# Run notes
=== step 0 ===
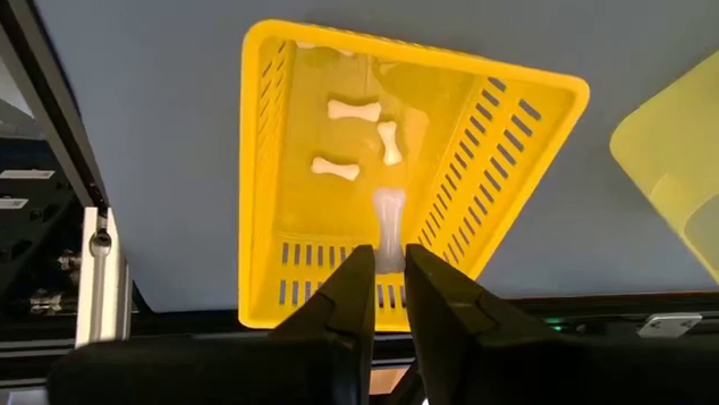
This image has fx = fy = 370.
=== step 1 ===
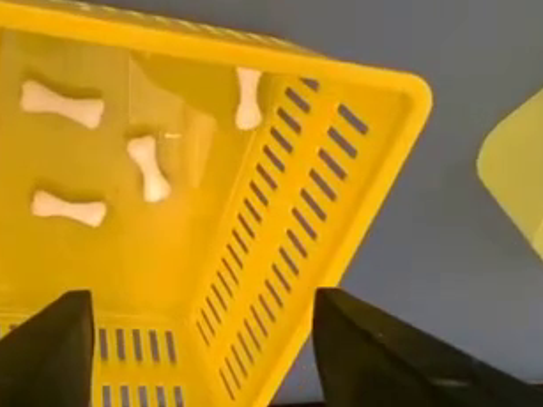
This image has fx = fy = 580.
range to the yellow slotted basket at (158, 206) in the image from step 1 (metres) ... 0.204
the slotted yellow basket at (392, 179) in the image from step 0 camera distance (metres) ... 0.210
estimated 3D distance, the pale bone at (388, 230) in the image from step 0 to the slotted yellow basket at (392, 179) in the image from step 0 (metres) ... 0.102
